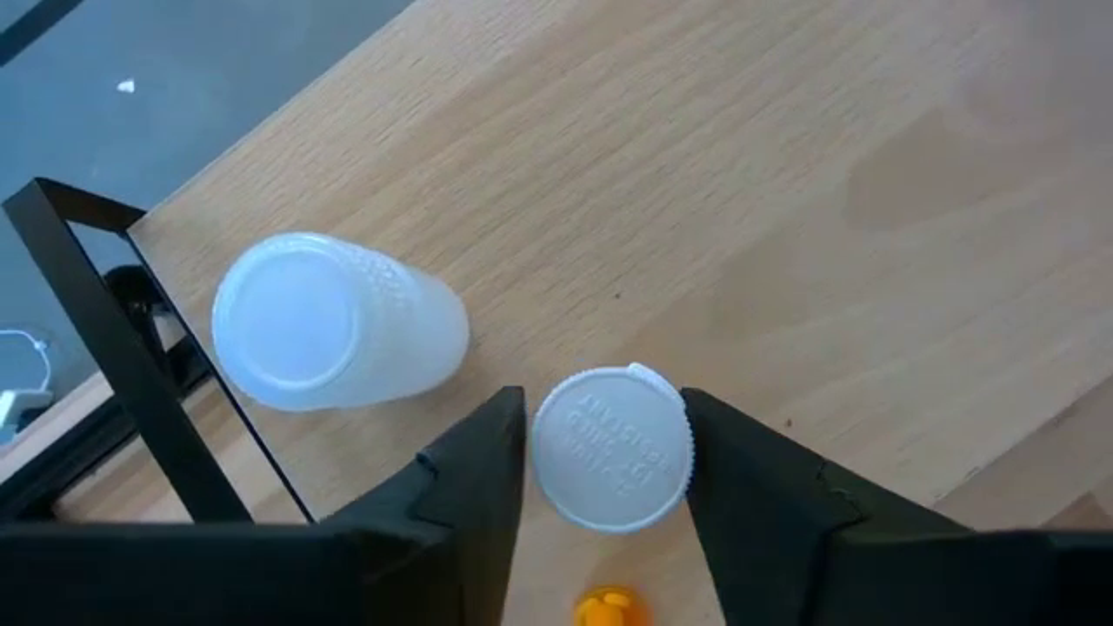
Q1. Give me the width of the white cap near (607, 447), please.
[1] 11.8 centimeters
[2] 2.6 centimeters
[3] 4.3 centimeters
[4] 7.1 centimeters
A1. [2] 2.6 centimeters

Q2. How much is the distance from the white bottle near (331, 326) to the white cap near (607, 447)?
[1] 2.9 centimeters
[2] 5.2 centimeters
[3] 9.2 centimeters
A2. [2] 5.2 centimeters

